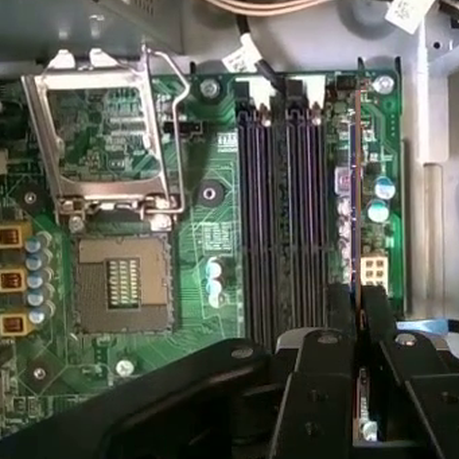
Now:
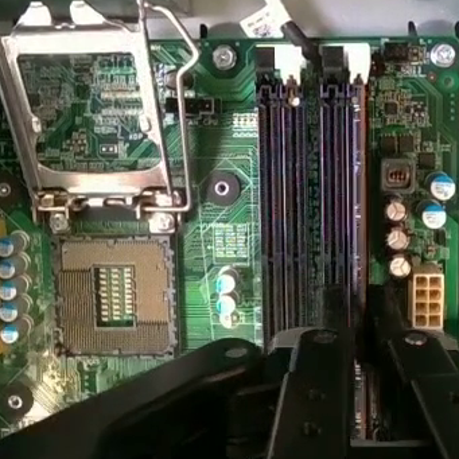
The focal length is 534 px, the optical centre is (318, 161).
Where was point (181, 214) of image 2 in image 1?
[176, 215]
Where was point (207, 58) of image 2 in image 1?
[196, 89]
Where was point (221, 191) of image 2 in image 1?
[208, 196]
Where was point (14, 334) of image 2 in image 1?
[40, 316]
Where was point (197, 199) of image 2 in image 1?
[189, 203]
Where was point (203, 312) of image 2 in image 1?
[195, 295]
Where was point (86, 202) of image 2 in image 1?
[99, 207]
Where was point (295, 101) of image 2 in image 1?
[267, 123]
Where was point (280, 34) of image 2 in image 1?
[254, 69]
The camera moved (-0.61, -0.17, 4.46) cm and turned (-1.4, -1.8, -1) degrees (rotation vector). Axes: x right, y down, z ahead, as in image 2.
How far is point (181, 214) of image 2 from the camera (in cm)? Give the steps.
In image 1: (176, 215)
Lens distortion: small
With the camera's turn undone = (176, 215) rotated by (1.4, 1.8, 1) degrees = (193, 199)
Parallax in y = 199 - 214 = -15 px
Pixels from centre = 199 - 161 = 38 px
Depth = (focal length · move down - pixels from centre · move ahead) / parallax = (534 · (-0.17) - 38 · 4.46) / (-15) = (-90.78 - 169.48) / (-15) = -260.26 / (-15) = 17.4 cm
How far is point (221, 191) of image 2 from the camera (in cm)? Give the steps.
In image 1: (208, 196)
Lens distortion: small
With the camera's turn undone = (208, 196) rotated by (1.4, 1.8, 1) degrees = (225, 181)
Parallax in y = 181 - 191 = -10 px
Pixels from centre = 181 - 161 = 20 px
Depth = (focal length · move down - pixels from centre · move ahead) / parallax = (534 · (-0.17) - 20 · 4.46) / (-10) = (-90.78 - 89.2) / (-10) = -179.98 / (-10) = 18.0 cm
